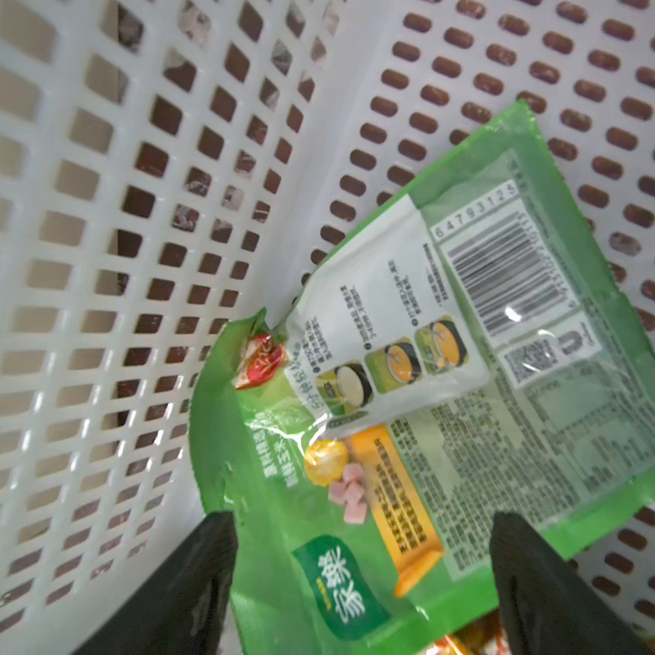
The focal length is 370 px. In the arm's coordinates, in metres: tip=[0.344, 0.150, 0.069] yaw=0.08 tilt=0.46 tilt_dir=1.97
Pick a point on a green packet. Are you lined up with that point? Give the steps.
Green packet: at (472, 376)
Where the gripper would land: (375, 481)
Offset right in the image ≈ 0.033 m
Offset up in the image ≈ 0.032 m
Image right, in the arm's axes = (cos(yaw), sin(yaw)) = (cos(0.08), sin(0.08)) = (0.997, 0.080)
Image up, in the arm's axes = (-sin(yaw), cos(yaw)) = (-0.080, 0.997)
Move = offset right × image right + offset up × image up = 0.033 × (0.997, 0.080) + 0.032 × (-0.080, 0.997) = (0.030, 0.035) m
New position = tip + move = (0.344, 0.150) + (0.030, 0.035) = (0.374, 0.185) m
Length of the move = √(0.030² + 0.035²) = 0.046 m
Lined up (within 0.02 m)? 0.046 ≥ 0.02, so no
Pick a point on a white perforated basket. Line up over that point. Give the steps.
White perforated basket: at (112, 167)
Where the gripper would land: (375, 481)
Offset right in the image ≈ -0.056 m
Offset up in the image ≈ 0.083 m
Image right, in the arm's axes = (cos(yaw), sin(yaw)) = (cos(0.08), sin(0.08)) = (0.997, 0.080)
Image up, in the arm's axes = (-sin(yaw), cos(yaw)) = (-0.080, 0.997)
Move = offset right × image right + offset up × image up = -0.056 × (0.997, 0.080) + 0.083 × (-0.080, 0.997) = (-0.062, 0.078) m
New position = tip + move = (0.344, 0.150) + (-0.062, 0.078) = (0.282, 0.228) m
Length of the move = √((-0.062)² + 0.078²) = 0.100 m
Lined up before the move (within 0.02 m)? 0.100 ≥ 0.02, so no
